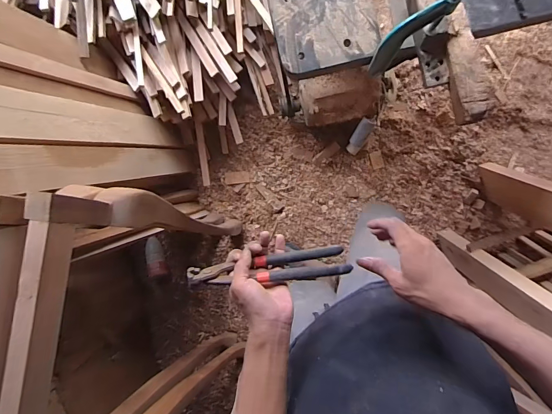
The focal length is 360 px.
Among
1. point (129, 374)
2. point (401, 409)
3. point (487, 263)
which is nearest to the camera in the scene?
point (401, 409)

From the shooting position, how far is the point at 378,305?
559 mm

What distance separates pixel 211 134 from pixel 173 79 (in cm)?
28.5

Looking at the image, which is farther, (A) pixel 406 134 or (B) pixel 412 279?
(A) pixel 406 134

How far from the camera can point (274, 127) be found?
4.509 ft

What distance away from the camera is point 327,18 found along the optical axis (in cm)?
66.7

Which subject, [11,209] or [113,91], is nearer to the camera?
[11,209]

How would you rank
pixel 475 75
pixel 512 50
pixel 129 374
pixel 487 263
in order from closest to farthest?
1. pixel 475 75
2. pixel 487 263
3. pixel 129 374
4. pixel 512 50

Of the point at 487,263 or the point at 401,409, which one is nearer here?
the point at 401,409

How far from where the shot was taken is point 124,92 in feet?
3.690

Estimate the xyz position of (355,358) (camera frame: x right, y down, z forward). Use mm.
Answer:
(102, 192, 455)

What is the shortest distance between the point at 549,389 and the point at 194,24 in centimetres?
125.3

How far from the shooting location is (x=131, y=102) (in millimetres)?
1157

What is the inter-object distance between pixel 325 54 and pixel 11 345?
684 millimetres

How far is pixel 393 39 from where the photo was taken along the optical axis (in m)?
0.553

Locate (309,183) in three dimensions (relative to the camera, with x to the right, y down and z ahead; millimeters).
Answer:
(133, -89, 1396)

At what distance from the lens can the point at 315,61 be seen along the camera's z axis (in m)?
0.672

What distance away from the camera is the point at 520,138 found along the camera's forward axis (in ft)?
4.421

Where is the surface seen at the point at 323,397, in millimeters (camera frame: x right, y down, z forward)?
(53, 209, 396)

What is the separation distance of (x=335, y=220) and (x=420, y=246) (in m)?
0.974

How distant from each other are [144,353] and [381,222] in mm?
1180

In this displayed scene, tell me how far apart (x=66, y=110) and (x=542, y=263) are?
144.3 centimetres

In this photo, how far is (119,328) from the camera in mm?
1265
